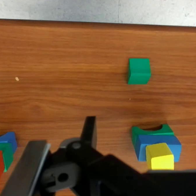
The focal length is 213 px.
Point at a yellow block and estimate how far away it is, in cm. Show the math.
Position in the image: (160, 157)
Opposite edges: (146, 156), (173, 156)
Apparent size = 173 - 146 = 27 px
True size ≈ 3.7 cm
Distance = focal length × true size / apparent size = 213 × 3.7 / 27 = 29.2 cm
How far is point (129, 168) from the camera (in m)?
0.090
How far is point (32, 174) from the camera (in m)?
0.091
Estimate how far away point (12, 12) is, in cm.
114.6
